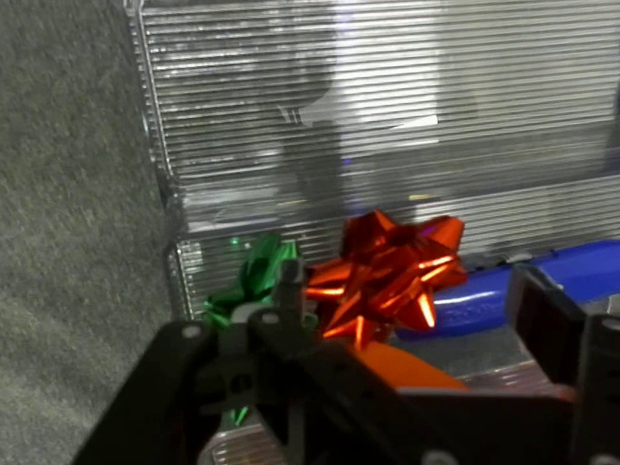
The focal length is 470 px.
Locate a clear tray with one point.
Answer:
(383, 155)

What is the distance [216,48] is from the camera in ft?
0.626

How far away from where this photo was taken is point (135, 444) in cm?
8.0

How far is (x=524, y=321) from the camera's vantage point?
0.491 ft

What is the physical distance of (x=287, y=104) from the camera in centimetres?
20.5

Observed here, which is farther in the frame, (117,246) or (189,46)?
(117,246)

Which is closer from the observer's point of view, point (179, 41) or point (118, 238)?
point (179, 41)

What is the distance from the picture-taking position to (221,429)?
16.6 cm

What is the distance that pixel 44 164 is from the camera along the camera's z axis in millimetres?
193

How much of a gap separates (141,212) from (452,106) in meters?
0.149

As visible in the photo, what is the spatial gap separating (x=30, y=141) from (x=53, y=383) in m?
0.115

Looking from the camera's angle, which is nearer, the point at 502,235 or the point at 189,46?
the point at 189,46

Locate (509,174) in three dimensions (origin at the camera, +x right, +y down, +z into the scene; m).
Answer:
(0.089, -0.026, 0.210)

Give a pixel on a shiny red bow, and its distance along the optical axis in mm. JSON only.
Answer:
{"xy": [387, 271], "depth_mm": 157}

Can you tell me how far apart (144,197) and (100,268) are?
0.039 meters

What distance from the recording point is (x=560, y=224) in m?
0.216

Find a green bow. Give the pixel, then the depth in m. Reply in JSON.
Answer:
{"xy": [257, 274], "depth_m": 0.162}

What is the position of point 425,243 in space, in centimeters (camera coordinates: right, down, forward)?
(3.9, 0.4, 15.8)

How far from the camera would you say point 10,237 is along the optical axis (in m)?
0.200

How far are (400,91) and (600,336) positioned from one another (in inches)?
5.43
